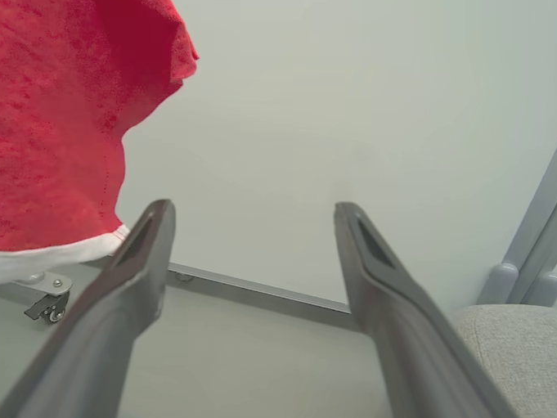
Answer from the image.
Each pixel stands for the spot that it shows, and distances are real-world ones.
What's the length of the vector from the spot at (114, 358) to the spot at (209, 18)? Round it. Straight line: 58 cm.
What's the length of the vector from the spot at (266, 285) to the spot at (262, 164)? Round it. Straight line: 25 cm.
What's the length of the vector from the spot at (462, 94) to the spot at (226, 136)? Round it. Straight line: 35 cm.
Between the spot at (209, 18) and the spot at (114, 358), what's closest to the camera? Looks like the spot at (114, 358).
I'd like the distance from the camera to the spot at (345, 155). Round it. It's about 64 cm away.
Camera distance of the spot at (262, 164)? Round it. Approximately 67 cm.
